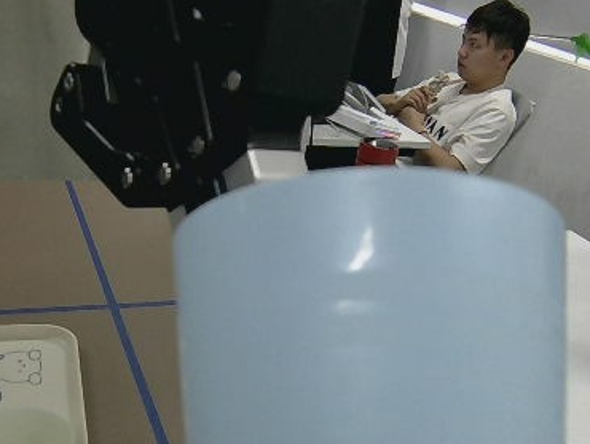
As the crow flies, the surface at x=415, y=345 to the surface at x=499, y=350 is 1.5 cm.
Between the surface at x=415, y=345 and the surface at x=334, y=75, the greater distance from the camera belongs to the surface at x=334, y=75.
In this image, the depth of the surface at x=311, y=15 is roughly 16.7 cm.
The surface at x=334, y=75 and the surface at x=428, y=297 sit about 7.7 cm from each other.
